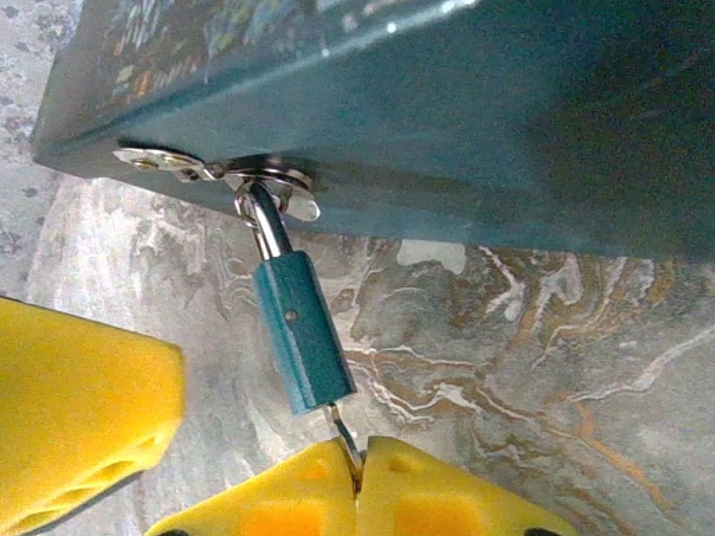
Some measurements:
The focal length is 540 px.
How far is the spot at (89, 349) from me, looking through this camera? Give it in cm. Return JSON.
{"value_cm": 11.8}
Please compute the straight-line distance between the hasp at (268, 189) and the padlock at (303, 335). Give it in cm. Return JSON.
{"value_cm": 2.7}
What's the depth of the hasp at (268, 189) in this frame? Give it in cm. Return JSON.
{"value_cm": 9.3}
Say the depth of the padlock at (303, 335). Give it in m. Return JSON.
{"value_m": 0.083}
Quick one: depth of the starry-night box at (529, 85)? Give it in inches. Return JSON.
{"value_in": 1.8}
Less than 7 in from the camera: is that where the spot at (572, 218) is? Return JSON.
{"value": true}
